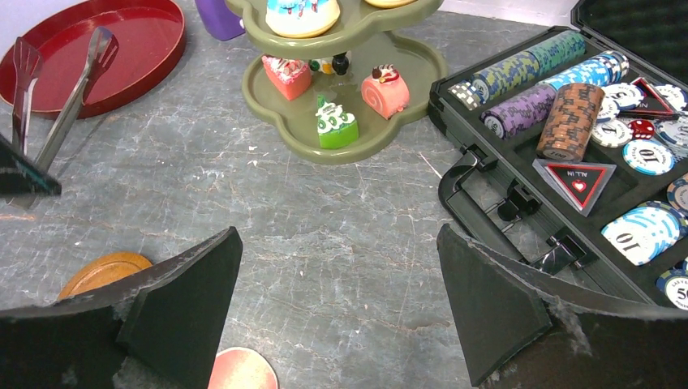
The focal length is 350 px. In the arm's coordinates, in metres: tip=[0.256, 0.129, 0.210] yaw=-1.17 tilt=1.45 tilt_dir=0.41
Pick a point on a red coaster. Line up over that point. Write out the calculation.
Red coaster: pixel (242, 370)
Going straight down, the gripper lands at: (362, 331)
Offset right in the image ≈ -0.108 m
Offset up in the image ≈ -0.032 m
Image right, in the arm's axes = (cos(yaw), sin(yaw)) = (cos(-1.17), sin(-1.17)) = (0.390, -0.921)
Image up, in the arm's axes = (-sin(yaw), cos(yaw)) = (0.921, 0.390)
Move = offset right × image right + offset up × image up = -0.108 × (0.390, -0.921) + (-0.032) × (0.921, 0.390) = (-0.072, 0.087) m
Target = tip + move = (0.256, 0.129) + (-0.072, 0.087) = (0.184, 0.216) m
Length of the move = √((-0.072)² + 0.087²) = 0.113 m
Already lined up (within 0.02 m)? 0.113 ≥ 0.02, so no
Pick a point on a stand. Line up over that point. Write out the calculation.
Stand: pixel (378, 48)
Going straight down, the gripper lands at: (362, 331)
Offset right in the image ≈ 0.036 m
Offset up in the image ≈ 0.393 m
Image right, in the arm's axes = (cos(yaw), sin(yaw)) = (cos(-1.17), sin(-1.17)) = (0.390, -0.921)
Image up, in the arm's axes = (-sin(yaw), cos(yaw)) = (0.921, 0.390)
Move = offset right × image right + offset up × image up = 0.036 × (0.390, -0.921) + 0.393 × (0.921, 0.390) = (0.376, 0.120) m
Target = tip + move = (0.256, 0.129) + (0.376, 0.120) = (0.632, 0.249) m
Length of the move = √(0.376² + 0.120²) = 0.395 m
Already lined up (within 0.02 m)? 0.395 ≥ 0.02, so no
